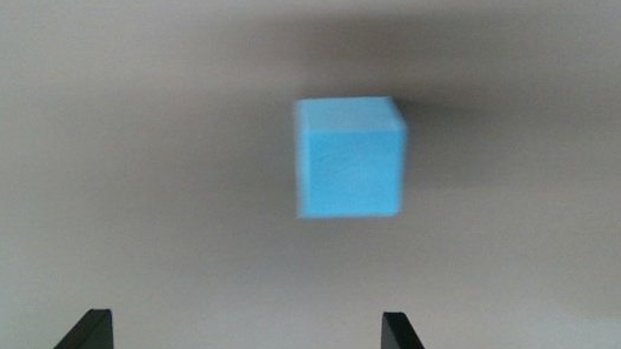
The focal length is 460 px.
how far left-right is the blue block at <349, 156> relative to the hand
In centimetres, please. Should be 4.8 centimetres right.
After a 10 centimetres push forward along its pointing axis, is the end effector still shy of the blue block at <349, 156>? no
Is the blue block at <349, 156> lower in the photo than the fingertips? No.
